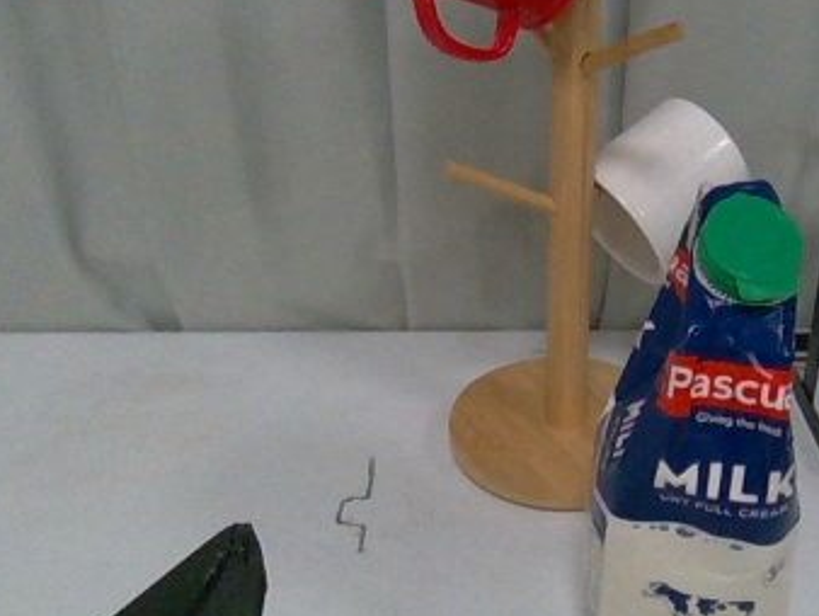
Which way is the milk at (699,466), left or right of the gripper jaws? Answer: right
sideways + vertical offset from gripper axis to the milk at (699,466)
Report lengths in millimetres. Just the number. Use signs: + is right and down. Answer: [36, 113]
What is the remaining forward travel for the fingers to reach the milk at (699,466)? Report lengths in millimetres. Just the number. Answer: 157
